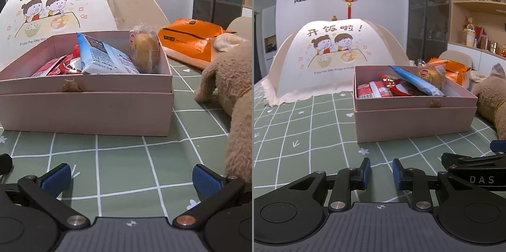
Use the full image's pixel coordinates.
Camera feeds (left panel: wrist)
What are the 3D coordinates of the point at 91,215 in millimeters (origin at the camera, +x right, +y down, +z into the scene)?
(-25, 66, 125)

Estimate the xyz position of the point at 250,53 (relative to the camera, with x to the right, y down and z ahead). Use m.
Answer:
(0.131, -0.077, 0.153)

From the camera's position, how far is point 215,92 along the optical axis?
0.241m

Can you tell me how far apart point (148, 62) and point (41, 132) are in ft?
0.549

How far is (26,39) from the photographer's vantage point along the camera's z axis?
1.169ft

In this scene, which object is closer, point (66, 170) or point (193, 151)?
point (66, 170)

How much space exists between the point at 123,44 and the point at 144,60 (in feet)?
0.290

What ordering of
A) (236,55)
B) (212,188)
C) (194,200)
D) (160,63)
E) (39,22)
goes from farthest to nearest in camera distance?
(39,22)
(160,63)
(236,55)
(194,200)
(212,188)

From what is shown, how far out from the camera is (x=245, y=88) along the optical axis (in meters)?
0.147

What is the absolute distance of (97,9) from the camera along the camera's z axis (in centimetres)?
35.6

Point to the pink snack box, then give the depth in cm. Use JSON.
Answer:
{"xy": [84, 108], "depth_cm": 17.3}

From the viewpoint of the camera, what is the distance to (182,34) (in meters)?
0.328

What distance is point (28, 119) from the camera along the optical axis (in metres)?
0.186

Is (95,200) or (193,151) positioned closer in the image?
(95,200)

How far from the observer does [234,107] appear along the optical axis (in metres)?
0.156

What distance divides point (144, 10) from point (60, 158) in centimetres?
56.9

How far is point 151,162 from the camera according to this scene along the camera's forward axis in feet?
0.536

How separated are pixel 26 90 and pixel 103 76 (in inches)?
3.17
